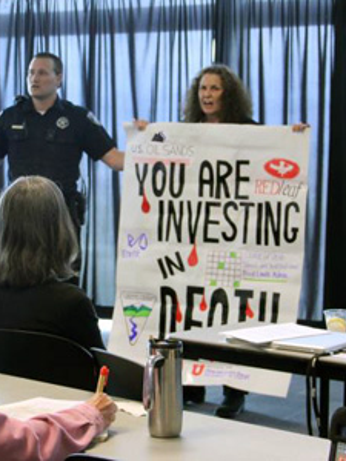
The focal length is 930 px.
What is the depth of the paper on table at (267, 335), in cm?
277.7
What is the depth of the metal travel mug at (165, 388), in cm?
168.2
